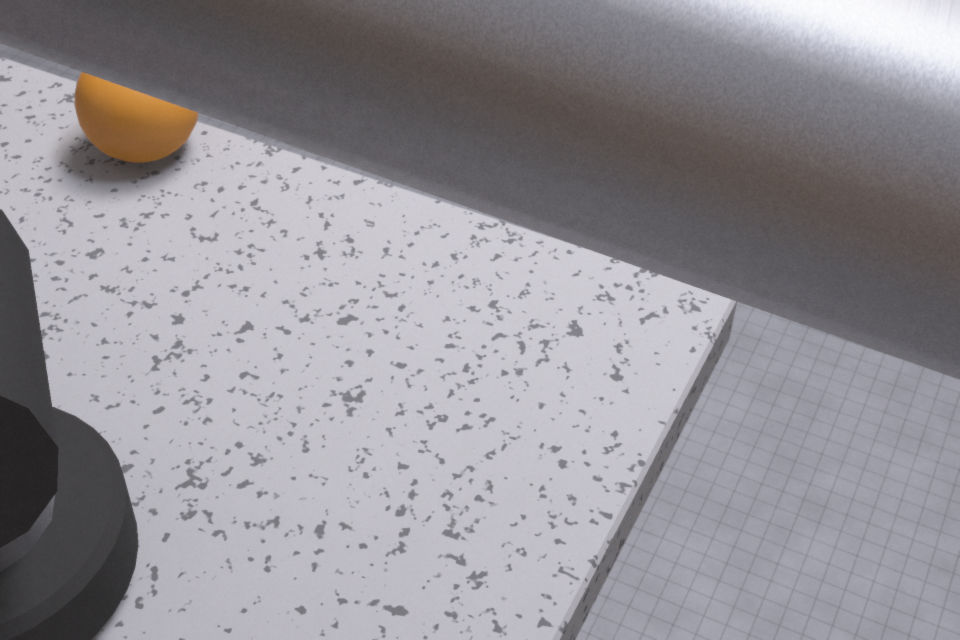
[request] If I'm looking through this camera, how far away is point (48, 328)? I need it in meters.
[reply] 0.584 m
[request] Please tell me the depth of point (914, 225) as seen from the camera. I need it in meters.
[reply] 0.216 m
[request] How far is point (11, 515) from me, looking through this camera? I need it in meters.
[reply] 0.410 m
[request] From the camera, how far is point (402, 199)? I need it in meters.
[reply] 0.653 m
